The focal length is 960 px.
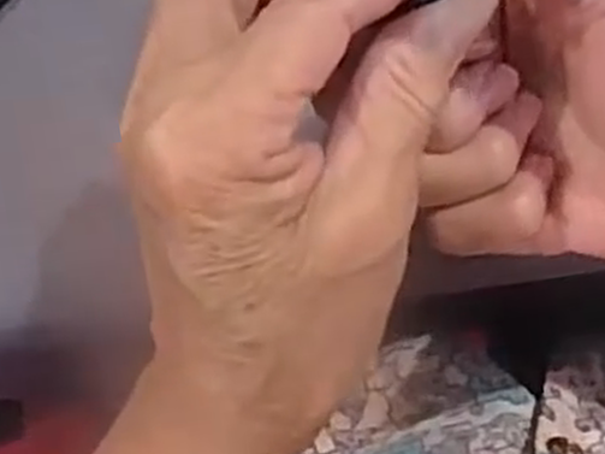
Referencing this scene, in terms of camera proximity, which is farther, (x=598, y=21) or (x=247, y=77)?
(x=598, y=21)

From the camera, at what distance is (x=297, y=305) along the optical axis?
0.207 metres

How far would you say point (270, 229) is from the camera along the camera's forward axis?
20.1 centimetres

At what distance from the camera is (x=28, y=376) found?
0.398 meters

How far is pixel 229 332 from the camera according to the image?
208 millimetres

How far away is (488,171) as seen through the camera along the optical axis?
246 millimetres

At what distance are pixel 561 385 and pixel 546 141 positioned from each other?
0.099m

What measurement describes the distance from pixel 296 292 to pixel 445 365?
14.8cm

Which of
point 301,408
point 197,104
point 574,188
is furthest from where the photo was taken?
point 574,188

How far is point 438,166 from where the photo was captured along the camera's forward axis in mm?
243

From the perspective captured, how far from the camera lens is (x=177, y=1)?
209 millimetres

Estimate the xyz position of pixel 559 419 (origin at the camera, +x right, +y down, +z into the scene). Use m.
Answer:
(0.080, 0.061, 0.304)

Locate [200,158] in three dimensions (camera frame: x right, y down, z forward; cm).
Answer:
(-2.1, -1.4, 19.5)

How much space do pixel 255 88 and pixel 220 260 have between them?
3.6 centimetres

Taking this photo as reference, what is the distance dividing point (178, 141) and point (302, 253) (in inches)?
1.39

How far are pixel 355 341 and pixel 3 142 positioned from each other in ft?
0.589

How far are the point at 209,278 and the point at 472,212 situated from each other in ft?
0.250

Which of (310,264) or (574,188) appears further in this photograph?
(574,188)

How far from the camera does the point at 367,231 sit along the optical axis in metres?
0.209

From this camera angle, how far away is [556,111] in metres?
0.256

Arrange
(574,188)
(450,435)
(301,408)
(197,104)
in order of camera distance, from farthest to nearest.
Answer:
(450,435) > (574,188) > (301,408) > (197,104)

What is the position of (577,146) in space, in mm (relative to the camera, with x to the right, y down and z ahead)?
(69, -20, 253)

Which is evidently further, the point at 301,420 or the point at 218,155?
the point at 301,420
